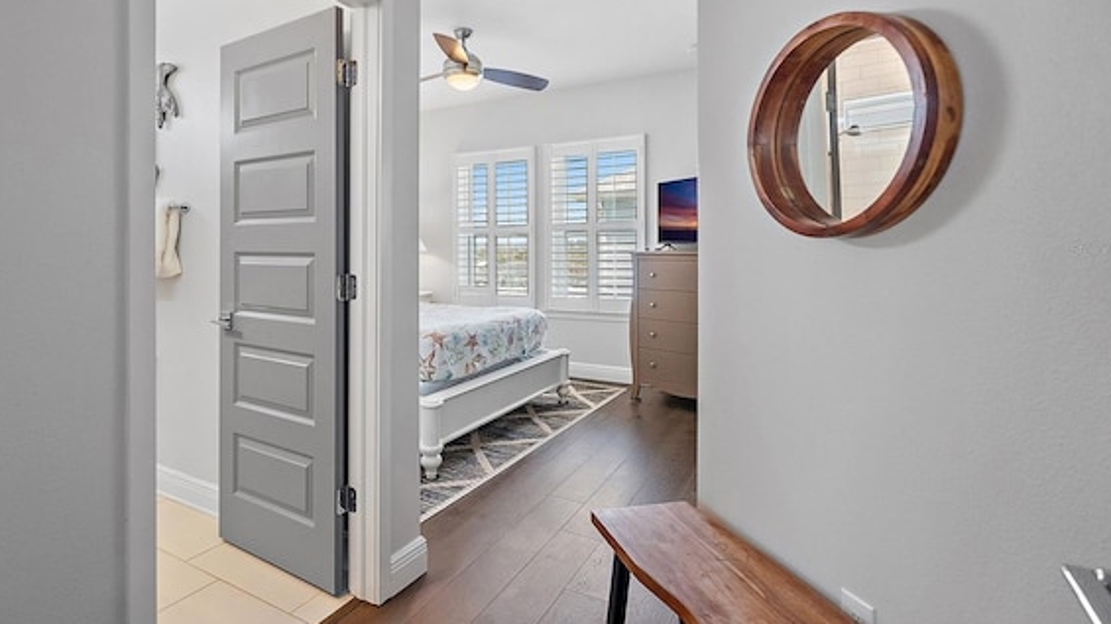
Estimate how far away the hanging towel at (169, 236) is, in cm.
264.8
